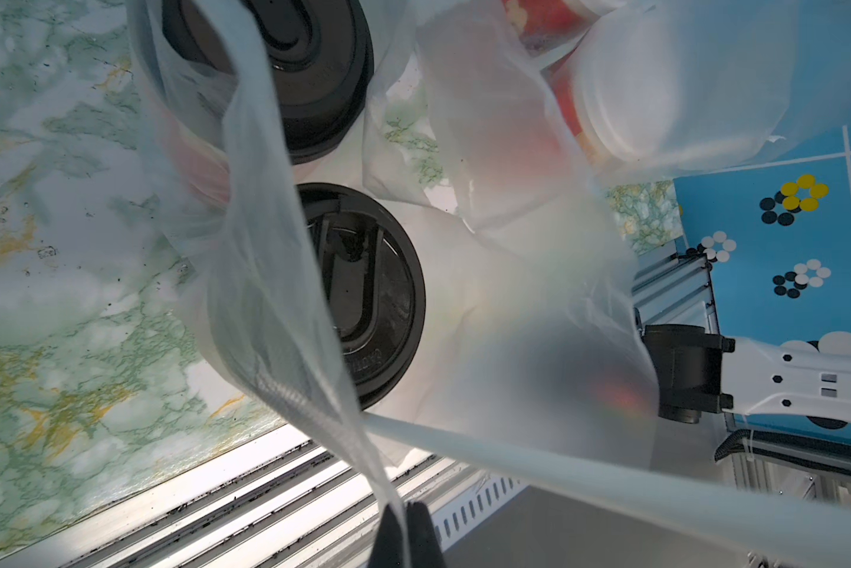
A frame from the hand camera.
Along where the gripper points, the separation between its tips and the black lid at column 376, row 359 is 7 cm.
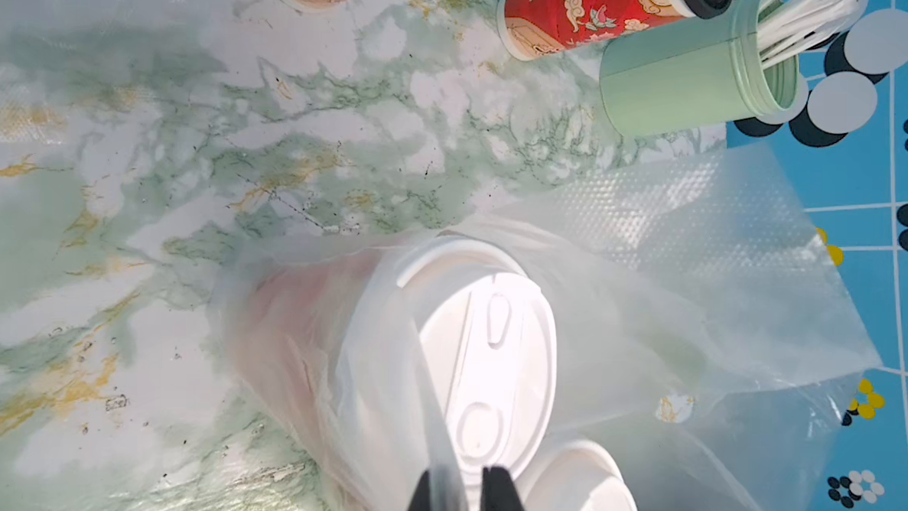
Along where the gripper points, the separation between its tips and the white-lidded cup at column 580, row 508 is 6 cm.
